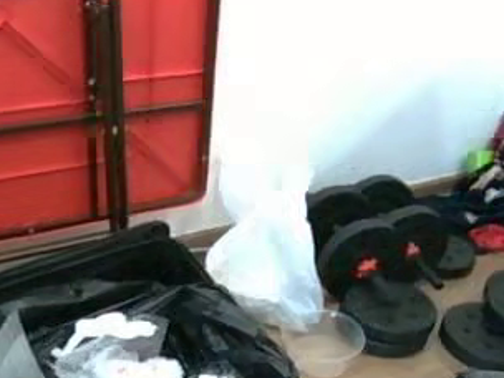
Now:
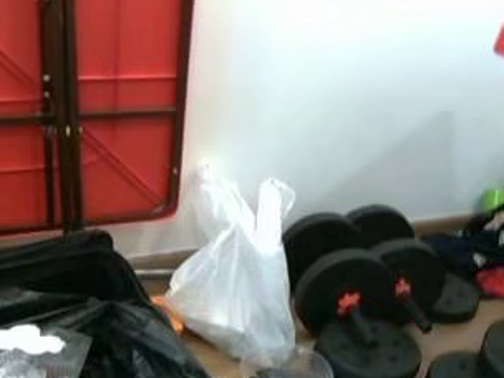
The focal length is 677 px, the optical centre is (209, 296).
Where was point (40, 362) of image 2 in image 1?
[132, 345]
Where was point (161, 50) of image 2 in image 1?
[191, 48]
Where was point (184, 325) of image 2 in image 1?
hidden
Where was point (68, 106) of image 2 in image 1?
[115, 107]
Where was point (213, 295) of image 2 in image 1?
[247, 270]
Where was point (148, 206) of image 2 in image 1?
[180, 192]
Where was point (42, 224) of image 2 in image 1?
[87, 217]
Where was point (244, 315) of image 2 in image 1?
[276, 286]
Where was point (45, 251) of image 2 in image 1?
[114, 244]
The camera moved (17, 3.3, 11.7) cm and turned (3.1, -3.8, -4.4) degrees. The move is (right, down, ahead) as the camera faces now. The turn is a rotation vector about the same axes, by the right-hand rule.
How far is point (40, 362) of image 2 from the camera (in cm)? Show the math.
Match in image 1: (132, 345)
Lens distortion: small
Corrected for the turn = (132, 345) rotated by (-3.1, 3.8, 4.4) degrees = (172, 377)
Parallax in x = 172 - 40 = 132 px
Pixels from centre = 172 - 209 = -37 px
Depth = (focal length × move right - pixels from centre × move ahead) / parallax = (677 × 17 - (-37) × 11.7) / 132 = (11509 - (-432.9)) / 132 = 11941.9 / 132 = 90.5 cm
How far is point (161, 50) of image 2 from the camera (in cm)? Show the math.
Match in image 1: (191, 48)
Lens distortion: small
Corrected for the turn = (191, 48) rotated by (-3.1, 3.8, 4.4) degrees = (253, 90)
Parallax in x = 253 - 161 = 92 px
Pixels from centre = 253 - 209 = 44 px
Depth = (focal length × move right - pixels from centre × move ahead) / parallax = (677 × 17 - 44 × 11.7) / 92 = (11509 - 514.8) / 92 = 10994.2 / 92 = 119.5 cm
